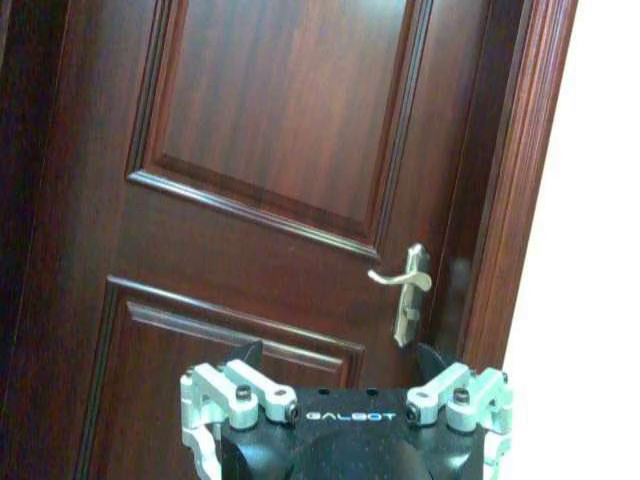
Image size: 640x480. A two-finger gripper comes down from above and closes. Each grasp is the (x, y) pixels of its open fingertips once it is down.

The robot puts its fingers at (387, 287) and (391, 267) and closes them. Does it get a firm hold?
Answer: Yes

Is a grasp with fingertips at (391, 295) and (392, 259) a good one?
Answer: Yes

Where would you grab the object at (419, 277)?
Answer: [[393, 289], [396, 264]]

